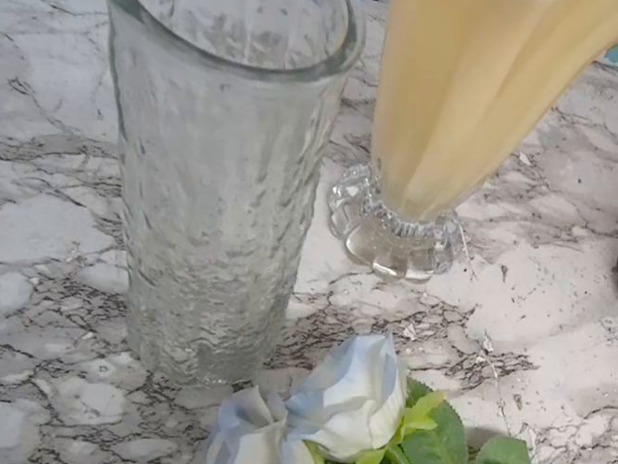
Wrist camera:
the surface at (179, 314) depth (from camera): 302 mm
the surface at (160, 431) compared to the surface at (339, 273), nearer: the surface at (160, 431)
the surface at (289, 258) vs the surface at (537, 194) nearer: the surface at (289, 258)
